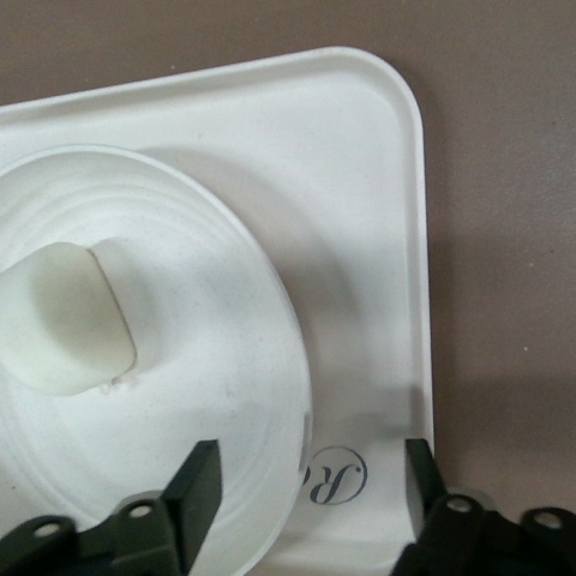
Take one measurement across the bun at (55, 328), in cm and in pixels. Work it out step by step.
Real size ≈ 5.7 cm
Endpoints: (21, 261), (87, 389)
Size in the image = sqrt((87 - 21)^2 + (389 - 261)^2) = 144 px
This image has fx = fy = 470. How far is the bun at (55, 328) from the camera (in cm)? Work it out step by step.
Depth = focal length * real size / size in the image = 470 * 5.7 / 144 = 18.6 cm
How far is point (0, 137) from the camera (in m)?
0.223
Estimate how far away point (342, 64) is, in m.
0.173
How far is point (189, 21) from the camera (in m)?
0.196
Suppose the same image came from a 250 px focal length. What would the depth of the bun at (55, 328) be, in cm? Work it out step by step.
Depth = focal length * real size / size in the image = 250 * 5.7 / 144 = 9.9 cm
